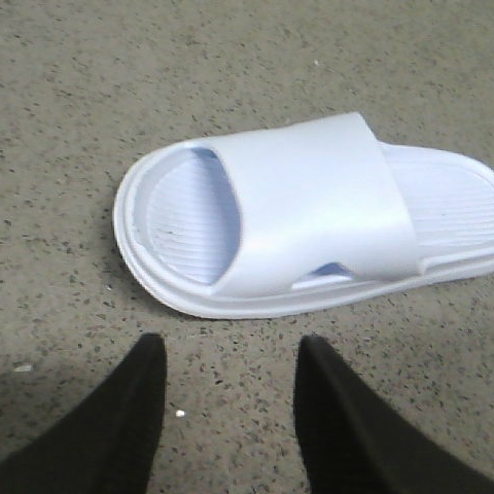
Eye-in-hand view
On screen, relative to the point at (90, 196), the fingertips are lower.
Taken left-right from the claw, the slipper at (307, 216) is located 3 cm to the right.
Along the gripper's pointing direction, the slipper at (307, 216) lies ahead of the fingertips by 11 cm.
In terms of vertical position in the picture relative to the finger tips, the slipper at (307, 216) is further up.
